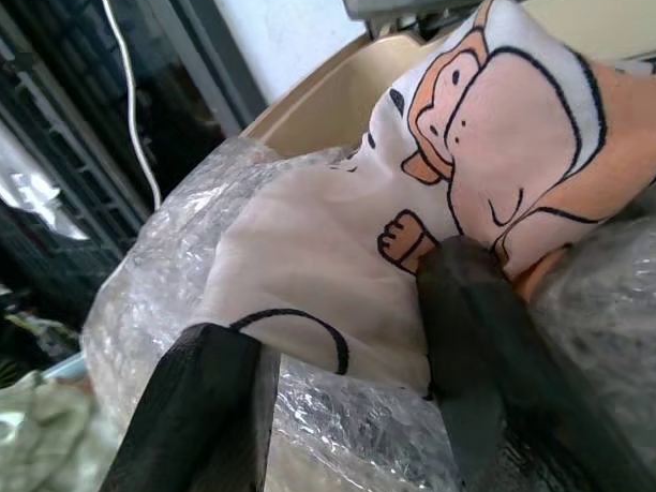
The scene depth at point (x=246, y=353) is 2.4 inches.
Relative to the camera, the cartoon monkey at (x=452, y=198) sits at a depth of 3.7 inches.
A straight line from point (x=422, y=318) to the cartoon monkey at (x=452, y=198) would be 1.1 inches long.
